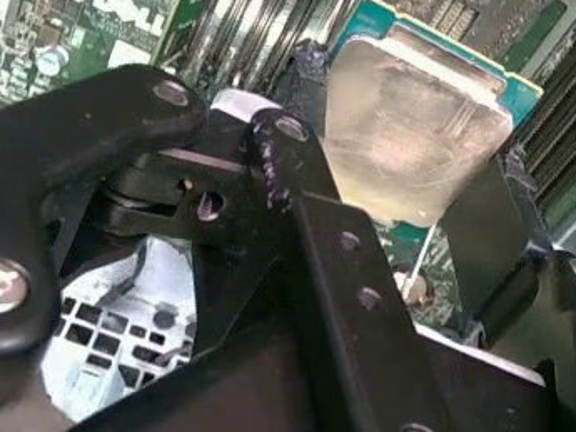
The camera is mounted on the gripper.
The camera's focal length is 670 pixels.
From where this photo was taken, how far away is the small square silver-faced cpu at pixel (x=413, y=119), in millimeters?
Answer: 141
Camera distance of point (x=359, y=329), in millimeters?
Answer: 74
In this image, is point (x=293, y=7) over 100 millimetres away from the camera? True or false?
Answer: True
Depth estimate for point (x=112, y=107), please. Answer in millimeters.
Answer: 97
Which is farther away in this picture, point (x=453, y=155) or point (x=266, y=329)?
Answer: point (x=453, y=155)
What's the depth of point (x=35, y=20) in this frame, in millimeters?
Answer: 241
